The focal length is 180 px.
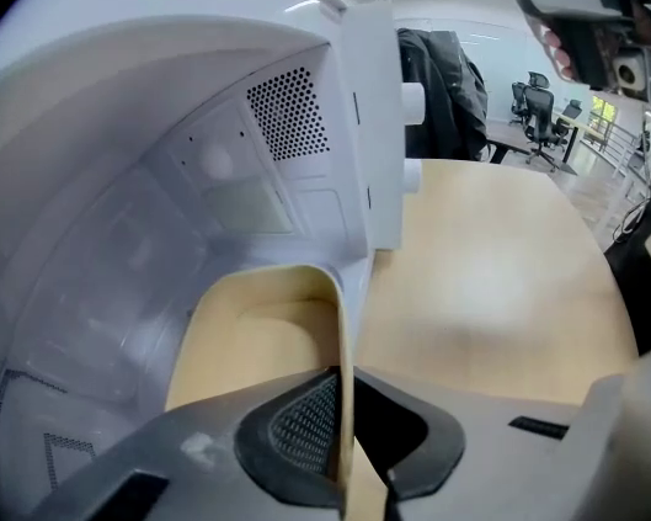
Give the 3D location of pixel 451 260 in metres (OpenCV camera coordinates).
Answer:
(0.163, -0.002, 0.213)

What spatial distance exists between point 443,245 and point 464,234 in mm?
42

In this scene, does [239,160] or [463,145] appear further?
[463,145]

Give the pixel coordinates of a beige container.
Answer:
(260, 330)

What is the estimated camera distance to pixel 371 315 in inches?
7.87

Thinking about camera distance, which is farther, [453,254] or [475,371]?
[453,254]

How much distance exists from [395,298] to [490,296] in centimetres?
11.6

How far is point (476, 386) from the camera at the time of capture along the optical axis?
121mm

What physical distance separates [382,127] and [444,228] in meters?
0.192

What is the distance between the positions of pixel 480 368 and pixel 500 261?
0.142 m

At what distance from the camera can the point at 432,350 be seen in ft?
0.517

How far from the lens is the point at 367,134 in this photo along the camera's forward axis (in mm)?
128

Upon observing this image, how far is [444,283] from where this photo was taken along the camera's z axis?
0.198 metres

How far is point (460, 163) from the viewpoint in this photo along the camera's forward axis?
36.7cm

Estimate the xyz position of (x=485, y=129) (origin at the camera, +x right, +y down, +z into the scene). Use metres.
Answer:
(0.506, -0.439, 0.418)

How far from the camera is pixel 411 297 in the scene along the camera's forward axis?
20.0 centimetres

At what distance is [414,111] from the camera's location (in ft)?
0.429

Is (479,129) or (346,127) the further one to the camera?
(479,129)
